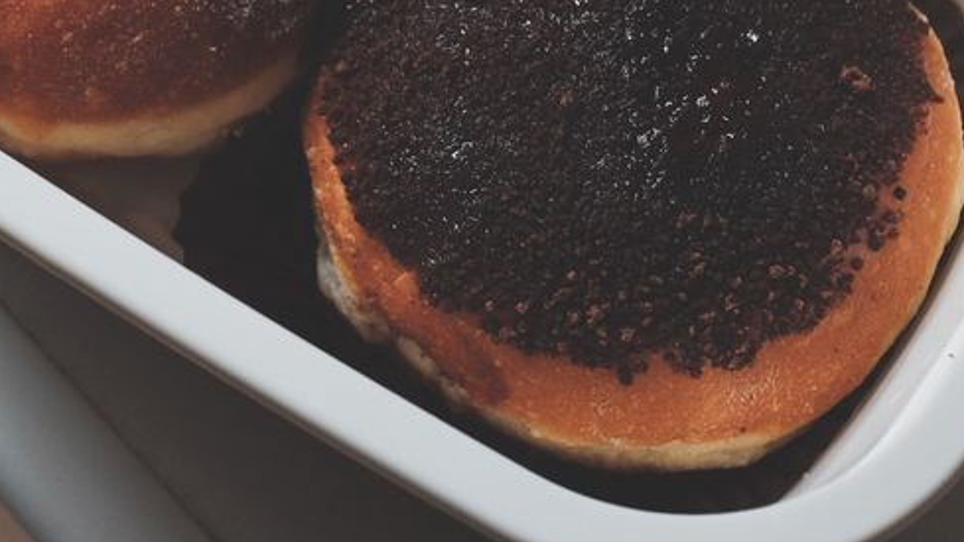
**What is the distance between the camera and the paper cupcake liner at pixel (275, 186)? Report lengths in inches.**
16.0

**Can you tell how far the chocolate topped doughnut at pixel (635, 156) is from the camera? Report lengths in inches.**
14.5

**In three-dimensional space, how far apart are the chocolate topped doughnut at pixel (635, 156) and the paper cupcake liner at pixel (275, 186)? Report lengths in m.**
0.060

